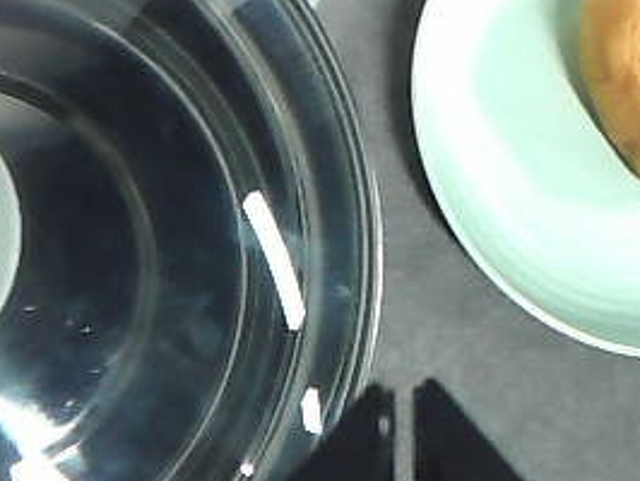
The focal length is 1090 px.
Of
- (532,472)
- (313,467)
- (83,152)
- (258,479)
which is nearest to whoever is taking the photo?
(313,467)

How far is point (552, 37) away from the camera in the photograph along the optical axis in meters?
0.448

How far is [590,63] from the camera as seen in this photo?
424 millimetres

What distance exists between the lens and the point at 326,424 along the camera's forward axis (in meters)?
0.283

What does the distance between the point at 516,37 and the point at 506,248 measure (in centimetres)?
9.0

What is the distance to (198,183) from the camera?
375mm

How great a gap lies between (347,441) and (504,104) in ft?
1.136

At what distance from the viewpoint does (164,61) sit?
0.363 m

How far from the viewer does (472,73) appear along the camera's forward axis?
44.0cm

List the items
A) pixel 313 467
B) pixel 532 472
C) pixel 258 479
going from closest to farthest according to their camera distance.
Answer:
pixel 313 467 → pixel 258 479 → pixel 532 472

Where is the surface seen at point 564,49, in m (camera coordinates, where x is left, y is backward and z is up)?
(-0.102, -0.448, 0.080)

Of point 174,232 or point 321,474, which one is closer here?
point 321,474

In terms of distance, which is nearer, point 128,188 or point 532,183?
point 128,188

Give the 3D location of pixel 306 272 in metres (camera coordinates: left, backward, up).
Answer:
(0.003, -0.298, -0.009)

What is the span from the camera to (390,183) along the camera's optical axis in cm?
43.2

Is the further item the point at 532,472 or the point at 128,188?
the point at 532,472

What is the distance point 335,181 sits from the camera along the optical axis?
0.291 m

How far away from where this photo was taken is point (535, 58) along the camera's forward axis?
44.6cm

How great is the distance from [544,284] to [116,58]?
187 mm

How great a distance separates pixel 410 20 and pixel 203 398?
0.174 meters

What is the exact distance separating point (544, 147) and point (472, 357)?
91mm

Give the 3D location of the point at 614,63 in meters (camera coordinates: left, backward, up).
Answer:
(-0.114, -0.410, 0.068)

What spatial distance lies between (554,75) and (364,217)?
0.192 metres
